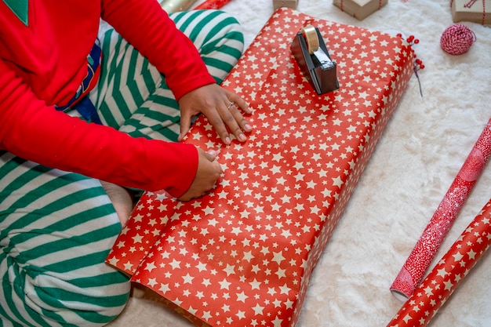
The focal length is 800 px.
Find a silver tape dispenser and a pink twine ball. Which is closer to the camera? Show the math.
Silver tape dispenser: at (314, 59), depth ≈ 152.3 cm
Pink twine ball: at (457, 39), depth ≈ 169.6 cm
Depths: 152.3 < 169.6
Closer to the camera: silver tape dispenser
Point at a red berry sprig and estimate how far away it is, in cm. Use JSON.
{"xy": [417, 59], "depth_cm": 172.8}
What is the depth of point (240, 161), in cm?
147.2
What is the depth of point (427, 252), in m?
1.460
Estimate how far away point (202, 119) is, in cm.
153.5
